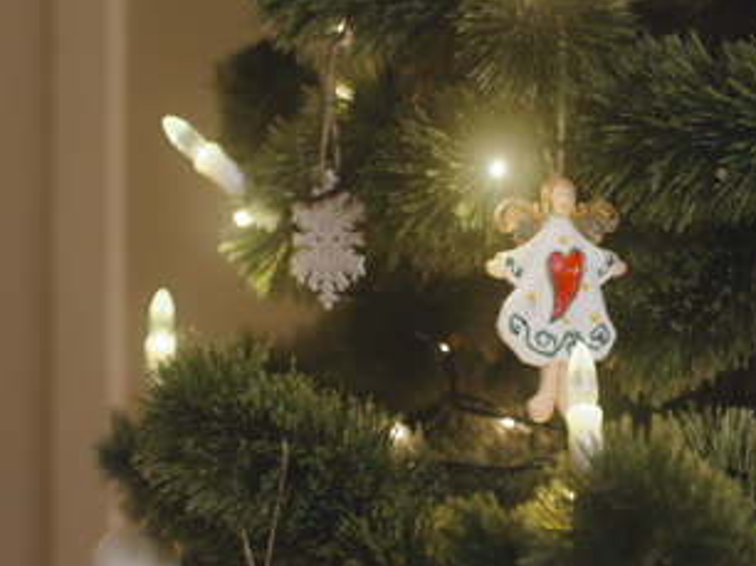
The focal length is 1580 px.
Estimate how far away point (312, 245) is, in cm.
80.3
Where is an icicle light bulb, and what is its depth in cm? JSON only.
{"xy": [584, 409], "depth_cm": 63.1}
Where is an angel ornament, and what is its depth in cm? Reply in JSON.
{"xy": [554, 285], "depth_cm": 73.0}
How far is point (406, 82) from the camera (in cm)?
84.3
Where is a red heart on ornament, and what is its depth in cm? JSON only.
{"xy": [564, 280], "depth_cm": 73.1}
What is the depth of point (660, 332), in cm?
74.2
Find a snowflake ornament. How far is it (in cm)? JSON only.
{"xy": [329, 245], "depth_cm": 80.3}
